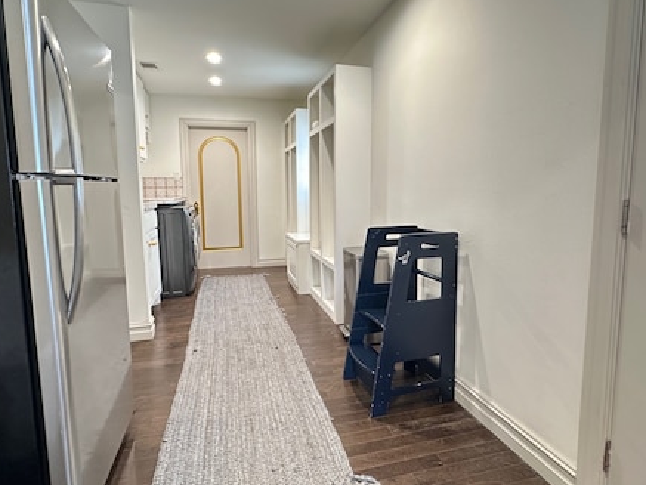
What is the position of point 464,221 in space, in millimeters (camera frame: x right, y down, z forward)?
(750, -117, 2007)

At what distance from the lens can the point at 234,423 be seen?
1940mm

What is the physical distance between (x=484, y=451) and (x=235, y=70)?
4.00m

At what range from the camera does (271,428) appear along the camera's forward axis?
1902mm

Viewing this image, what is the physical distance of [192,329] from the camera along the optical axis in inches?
128

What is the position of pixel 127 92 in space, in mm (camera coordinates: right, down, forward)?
(-1392, -1079, 2758)

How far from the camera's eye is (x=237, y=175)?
556cm

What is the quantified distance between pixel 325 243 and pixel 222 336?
4.27 feet

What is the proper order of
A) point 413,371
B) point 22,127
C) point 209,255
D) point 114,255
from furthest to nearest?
point 209,255
point 413,371
point 114,255
point 22,127

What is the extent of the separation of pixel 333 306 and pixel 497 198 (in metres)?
1.96

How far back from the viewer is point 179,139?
5247 mm

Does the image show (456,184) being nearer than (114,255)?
No

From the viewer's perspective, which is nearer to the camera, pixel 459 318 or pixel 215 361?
pixel 459 318

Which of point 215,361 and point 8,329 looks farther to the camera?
point 215,361

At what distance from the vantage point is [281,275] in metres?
5.23

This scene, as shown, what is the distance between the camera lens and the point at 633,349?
46.8 inches

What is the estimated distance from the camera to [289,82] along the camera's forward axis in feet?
15.0

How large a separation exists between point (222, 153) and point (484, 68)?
4325 millimetres

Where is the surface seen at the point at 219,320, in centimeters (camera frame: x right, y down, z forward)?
(-90, 67, 343)

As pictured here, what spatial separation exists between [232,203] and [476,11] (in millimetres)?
4362

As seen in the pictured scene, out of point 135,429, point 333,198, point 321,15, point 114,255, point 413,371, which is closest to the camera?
point 114,255

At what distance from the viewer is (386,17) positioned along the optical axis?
9.05 ft

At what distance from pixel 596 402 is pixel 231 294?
11.5ft
